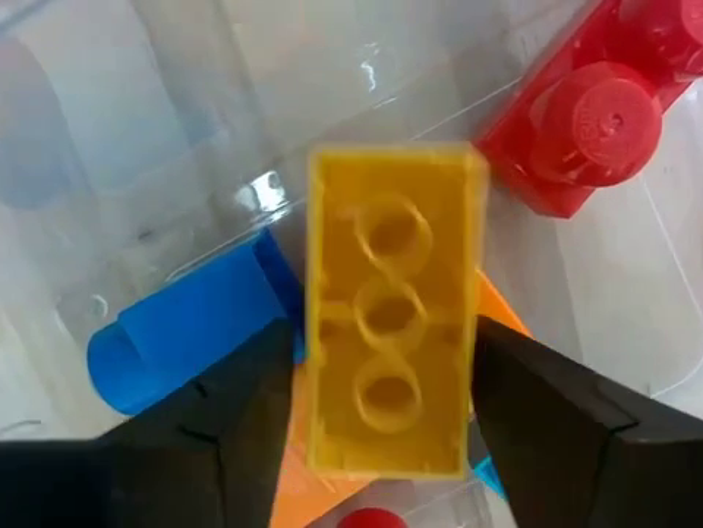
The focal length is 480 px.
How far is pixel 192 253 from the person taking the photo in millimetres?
145

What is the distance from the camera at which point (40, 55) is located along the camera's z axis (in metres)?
0.130

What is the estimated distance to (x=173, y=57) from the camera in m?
0.131

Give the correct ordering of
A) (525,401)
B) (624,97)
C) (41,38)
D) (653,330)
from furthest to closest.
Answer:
(653,330) → (41,38) → (624,97) → (525,401)

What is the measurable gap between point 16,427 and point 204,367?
9.3 cm

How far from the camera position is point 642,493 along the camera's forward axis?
0.053 m

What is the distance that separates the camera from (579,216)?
0.484 feet

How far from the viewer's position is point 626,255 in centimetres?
15.1

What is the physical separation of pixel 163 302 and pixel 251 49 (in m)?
0.074

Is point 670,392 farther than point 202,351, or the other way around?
point 670,392

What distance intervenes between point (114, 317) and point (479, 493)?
140 mm

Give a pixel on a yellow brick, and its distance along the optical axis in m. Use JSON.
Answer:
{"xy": [388, 330], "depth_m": 0.092}

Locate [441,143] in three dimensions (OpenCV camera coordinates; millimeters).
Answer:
(26, -35, 140)

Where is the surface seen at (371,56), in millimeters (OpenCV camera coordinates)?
(6, -58, 133)

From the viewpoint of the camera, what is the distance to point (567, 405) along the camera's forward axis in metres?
0.067

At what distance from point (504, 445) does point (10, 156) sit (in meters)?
0.151

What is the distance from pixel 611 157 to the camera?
10.3cm

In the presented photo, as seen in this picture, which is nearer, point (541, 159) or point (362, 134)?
point (541, 159)
